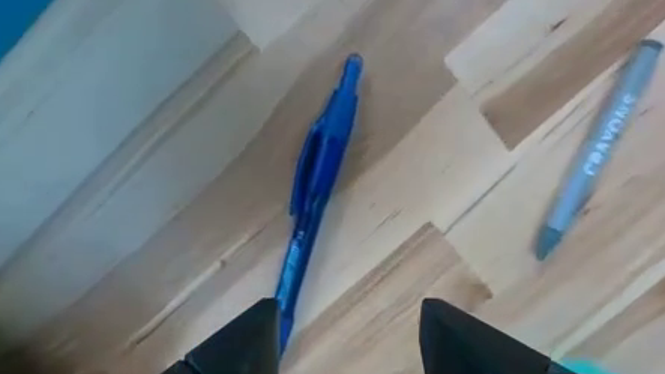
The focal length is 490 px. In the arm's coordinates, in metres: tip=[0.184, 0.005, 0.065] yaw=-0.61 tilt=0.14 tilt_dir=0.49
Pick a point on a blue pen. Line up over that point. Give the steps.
Blue pen: pixel (314, 174)
Spot straight below the gripper: (327, 241)
Gap right in the picture ~ -0.005 m
Gap up in the picture ~ 0.026 m
Picture right, in the arm's axes = (cos(yaw), sin(yaw)) = (cos(-0.61), sin(-0.61)) = (0.820, -0.573)
Picture up, in the arm's axes = (-sin(yaw), cos(yaw)) = (0.573, 0.820)
Move = gap right * picture right + gap up * picture up = -0.005 * (0.820, -0.573) + 0.026 * (0.573, 0.820) = (0.011, 0.024) m
New position = tip + move = (0.184, 0.005) + (0.011, 0.024) = (0.195, 0.029) m
Distance to move = sqrt(0.011**2 + 0.024**2) = 0.026 m
Lined up before moving (within 0.02 m)? 0.026 >= 0.02, so no
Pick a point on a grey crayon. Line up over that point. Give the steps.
Grey crayon: pixel (592, 153)
Spot straight below the gripper: (327, 241)
Gap right in the picture ~ 0.102 m
Gap up in the picture ~ 0.034 m
Picture right, in the arm's axes = (cos(yaw), sin(yaw)) = (cos(-0.61), sin(-0.61)) = (0.820, -0.573)
Picture up, in the arm's axes = (-sin(yaw), cos(yaw)) = (0.573, 0.820)
Move = gap right * picture right + gap up * picture up = 0.102 * (0.820, -0.573) + 0.034 * (0.573, 0.820) = (0.103, -0.031) m
New position = tip + move = (0.184, 0.005) + (0.103, -0.031) = (0.287, -0.026) m
Distance to move = sqrt(0.103**2 + (-0.031)**2) = 0.108 m
Lined up before moving (within 0.02 m)? 0.108 >= 0.02, so no
